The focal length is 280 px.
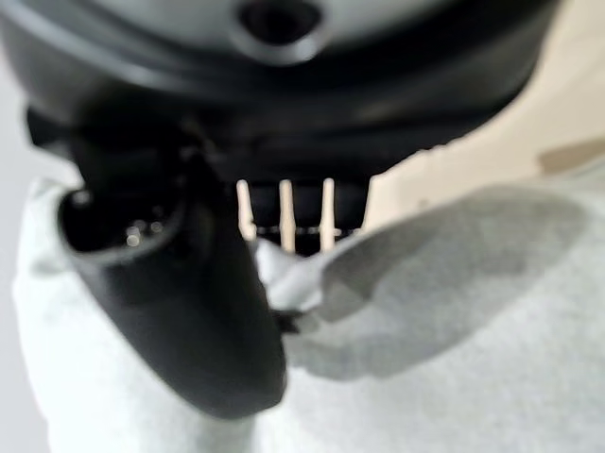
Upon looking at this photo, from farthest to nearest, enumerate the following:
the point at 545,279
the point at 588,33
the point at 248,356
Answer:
the point at 588,33
the point at 545,279
the point at 248,356

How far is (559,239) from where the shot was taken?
10.9 centimetres

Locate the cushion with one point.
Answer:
(426, 329)

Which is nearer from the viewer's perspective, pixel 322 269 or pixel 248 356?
pixel 248 356

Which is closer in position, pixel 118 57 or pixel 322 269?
pixel 118 57

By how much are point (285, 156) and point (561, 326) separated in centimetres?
10.7

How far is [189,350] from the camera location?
0.063 meters

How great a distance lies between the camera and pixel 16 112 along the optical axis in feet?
1.849

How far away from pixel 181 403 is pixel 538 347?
124 millimetres

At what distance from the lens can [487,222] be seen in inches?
4.59

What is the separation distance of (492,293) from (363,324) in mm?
48

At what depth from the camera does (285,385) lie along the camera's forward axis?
84mm

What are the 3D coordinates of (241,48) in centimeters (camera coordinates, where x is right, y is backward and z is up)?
(-0.9, -4.3, 2.8)

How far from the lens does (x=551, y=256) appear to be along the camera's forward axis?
0.107 meters

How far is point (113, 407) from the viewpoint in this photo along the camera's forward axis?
0.110 metres

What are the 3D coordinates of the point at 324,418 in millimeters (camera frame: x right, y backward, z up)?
(8, -102, -65)

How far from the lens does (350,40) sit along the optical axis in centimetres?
4.3

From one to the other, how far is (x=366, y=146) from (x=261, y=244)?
2.97 inches
